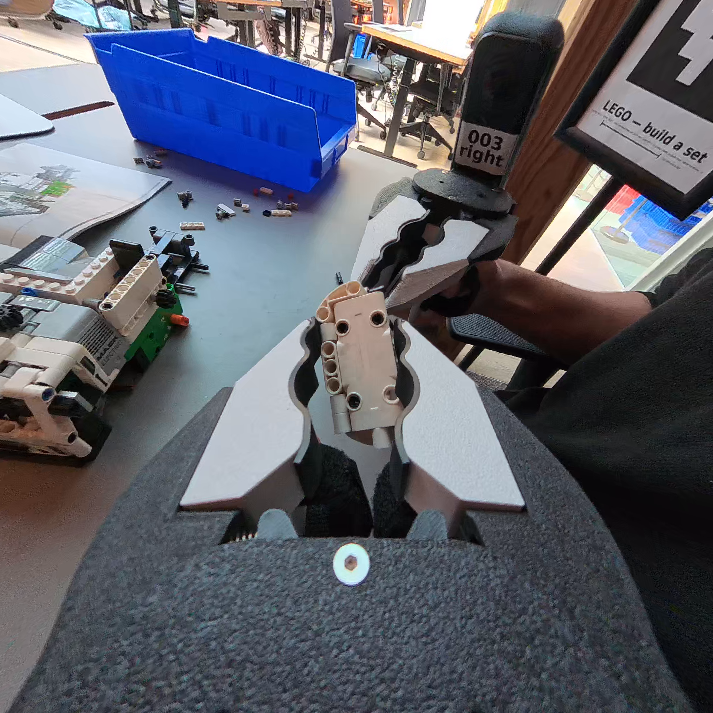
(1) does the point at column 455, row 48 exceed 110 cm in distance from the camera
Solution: Yep.
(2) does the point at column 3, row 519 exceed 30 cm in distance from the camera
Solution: Nope.
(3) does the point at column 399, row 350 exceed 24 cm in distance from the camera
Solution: Nope.
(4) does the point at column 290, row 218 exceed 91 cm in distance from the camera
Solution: Nope.
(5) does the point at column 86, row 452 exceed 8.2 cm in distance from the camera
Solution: Yep.
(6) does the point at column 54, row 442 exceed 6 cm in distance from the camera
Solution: Yep.
